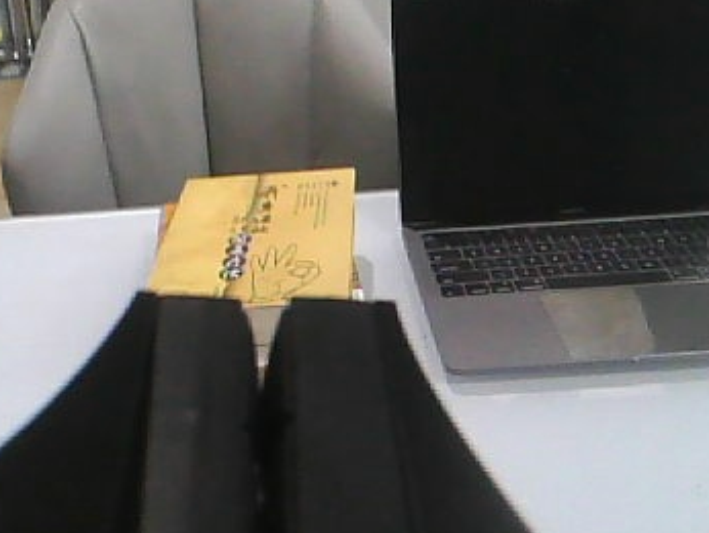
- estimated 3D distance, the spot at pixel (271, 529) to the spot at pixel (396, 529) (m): 0.010
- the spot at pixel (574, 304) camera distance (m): 0.767
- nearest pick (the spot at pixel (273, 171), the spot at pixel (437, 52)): spot at pixel (437, 52)
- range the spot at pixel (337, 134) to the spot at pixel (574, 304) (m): 0.476
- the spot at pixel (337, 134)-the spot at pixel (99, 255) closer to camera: spot at pixel (99, 255)
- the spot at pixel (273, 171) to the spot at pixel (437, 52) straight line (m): 0.442
